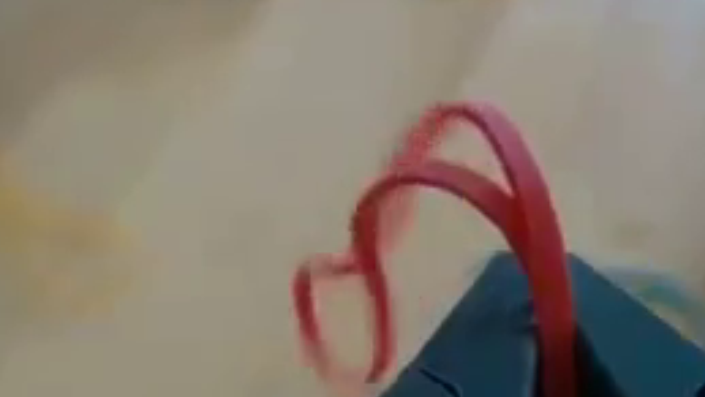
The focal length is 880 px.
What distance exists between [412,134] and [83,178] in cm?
12.8

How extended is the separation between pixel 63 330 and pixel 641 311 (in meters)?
0.256

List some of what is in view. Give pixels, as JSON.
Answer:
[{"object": "red rubber band", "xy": [551, 284]}]

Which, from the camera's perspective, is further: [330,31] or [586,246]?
[330,31]

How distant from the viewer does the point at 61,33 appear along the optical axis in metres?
0.361

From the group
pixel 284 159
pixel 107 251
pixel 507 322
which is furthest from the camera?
pixel 284 159

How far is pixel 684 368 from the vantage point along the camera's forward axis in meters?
0.073

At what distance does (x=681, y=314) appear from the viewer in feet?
1.128

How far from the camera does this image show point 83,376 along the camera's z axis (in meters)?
0.301

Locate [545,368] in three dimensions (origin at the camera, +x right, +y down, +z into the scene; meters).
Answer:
(0.019, 0.016, 0.085)

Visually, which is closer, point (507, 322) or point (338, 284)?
point (507, 322)

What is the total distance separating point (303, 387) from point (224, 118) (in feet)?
0.366

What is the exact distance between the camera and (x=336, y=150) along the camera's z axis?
0.355 metres

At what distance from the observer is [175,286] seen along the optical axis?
0.320 meters

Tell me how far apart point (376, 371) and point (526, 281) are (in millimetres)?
226

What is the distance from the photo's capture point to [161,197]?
0.335m

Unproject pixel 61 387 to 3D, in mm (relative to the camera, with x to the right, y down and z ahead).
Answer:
(-94, 61, 299)

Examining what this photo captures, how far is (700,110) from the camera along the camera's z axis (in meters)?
0.393
